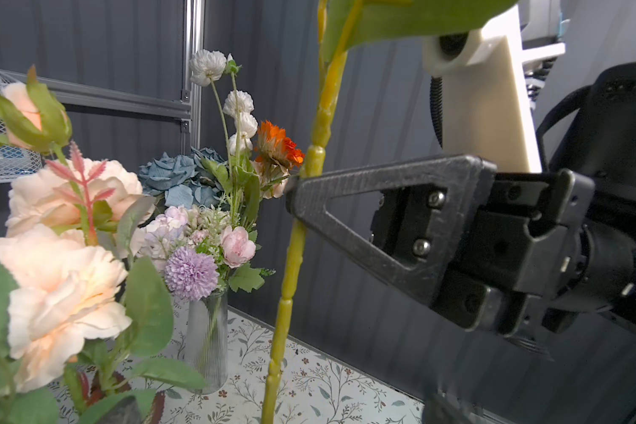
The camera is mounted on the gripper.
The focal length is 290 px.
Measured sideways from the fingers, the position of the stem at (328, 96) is 2 centimetres right.
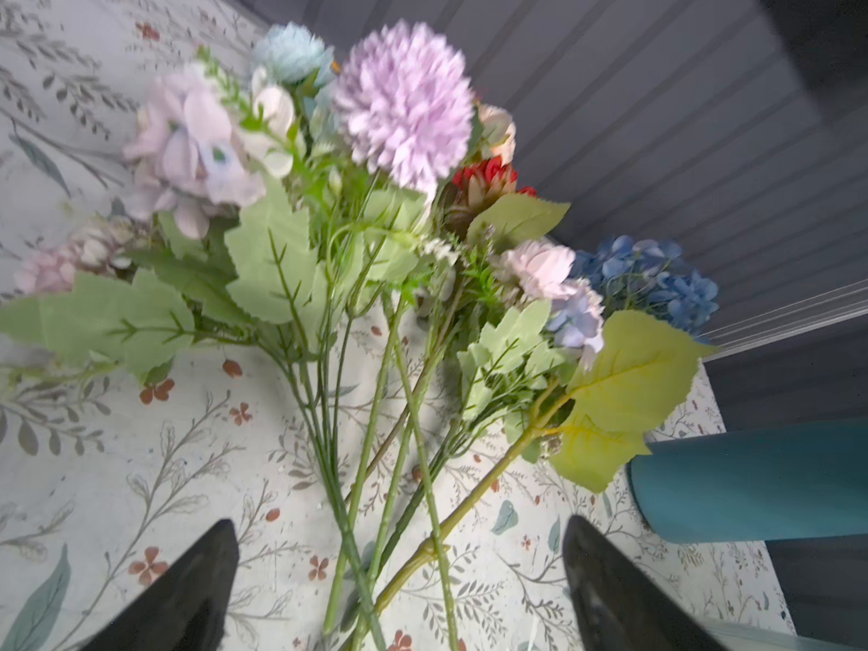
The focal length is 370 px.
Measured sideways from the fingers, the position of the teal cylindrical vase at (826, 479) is 34 centimetres right.
